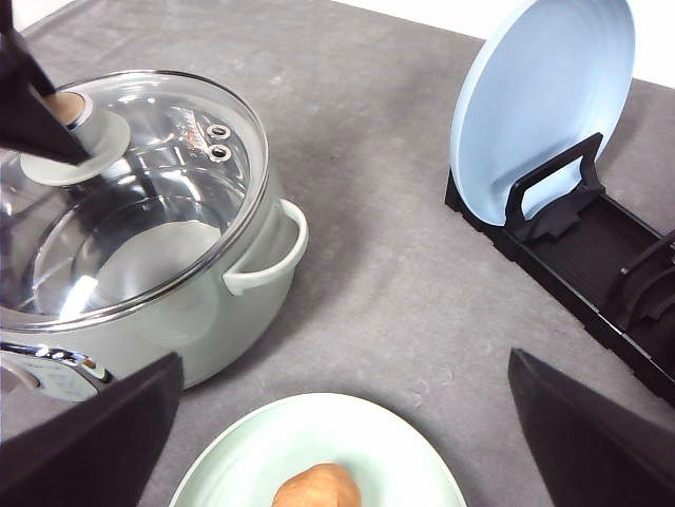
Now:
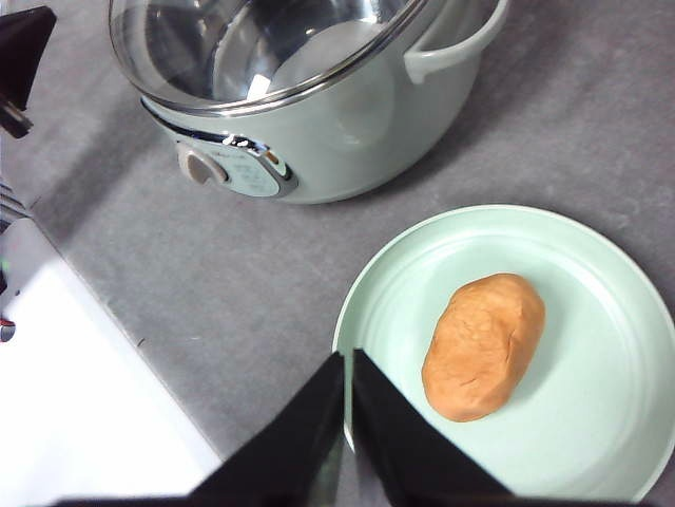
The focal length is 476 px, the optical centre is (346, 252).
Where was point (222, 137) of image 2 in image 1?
[35, 349]
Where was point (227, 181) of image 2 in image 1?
[38, 387]
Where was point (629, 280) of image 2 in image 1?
[425, 457]
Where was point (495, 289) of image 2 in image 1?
[313, 484]
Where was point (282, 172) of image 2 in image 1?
[100, 376]
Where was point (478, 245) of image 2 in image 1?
[301, 433]
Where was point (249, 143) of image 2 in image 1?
[65, 354]
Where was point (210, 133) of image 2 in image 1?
[22, 345]
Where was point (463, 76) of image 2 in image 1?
[280, 282]
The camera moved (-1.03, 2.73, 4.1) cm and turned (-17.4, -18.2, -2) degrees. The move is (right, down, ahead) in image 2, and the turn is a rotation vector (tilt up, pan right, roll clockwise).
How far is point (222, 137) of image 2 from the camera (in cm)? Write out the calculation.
Match in image 1: (35, 349)
Lens distortion: small
Corrected for the turn = (35, 349) rotated by (17.4, 18.2, 2) degrees = (221, 192)
Parallax in y = 192 - 137 = 55 px
Pixels from centre = 192 - 252 = -60 px
Depth = (focal length · move down - pixels from centre · move ahead) / parallax = (476 · 2.73 - (-60) · 4.1) / 55 = (1299.48 - (-246)) / 55 = 1545.48 / 55 = 28.1 cm
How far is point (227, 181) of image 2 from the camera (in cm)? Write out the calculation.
Match in image 1: (38, 387)
Lens distortion: small
Corrected for the turn = (38, 387) rotated by (17.4, 18.2, 2) degrees = (226, 224)
Parallax in y = 224 - 181 = 43 px
Pixels from centre = 224 - 252 = -28 px
Depth = (focal length · move down - pixels from centre · move ahead) / parallax = (476 · 2.73 - (-28) · 4.1) / 43 = (1299.48 - (-114.8)) / 43 = 1414.28 / 43 = 32.9 cm
